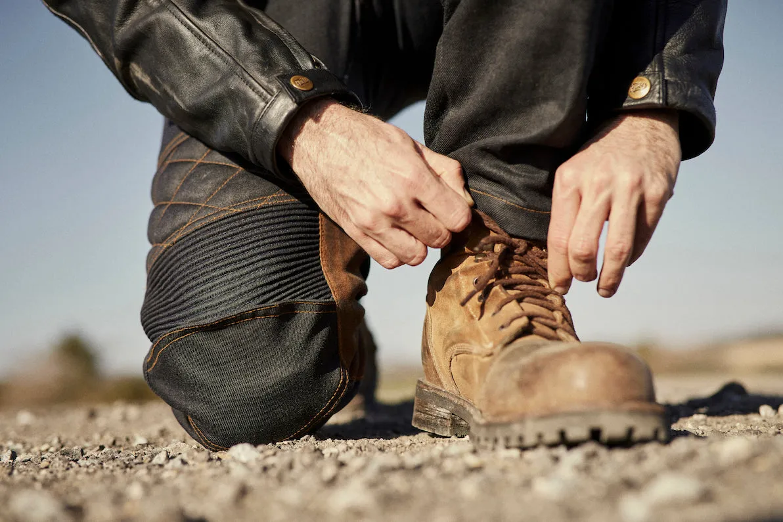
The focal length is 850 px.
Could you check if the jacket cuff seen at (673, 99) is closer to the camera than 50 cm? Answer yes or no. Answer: no
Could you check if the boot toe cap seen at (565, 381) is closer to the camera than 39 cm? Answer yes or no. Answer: no
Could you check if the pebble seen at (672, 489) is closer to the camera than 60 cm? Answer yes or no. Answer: yes
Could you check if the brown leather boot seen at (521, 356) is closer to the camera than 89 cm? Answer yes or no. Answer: yes
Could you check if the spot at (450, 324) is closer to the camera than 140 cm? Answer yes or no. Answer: yes
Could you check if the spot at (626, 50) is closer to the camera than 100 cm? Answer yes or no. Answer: yes
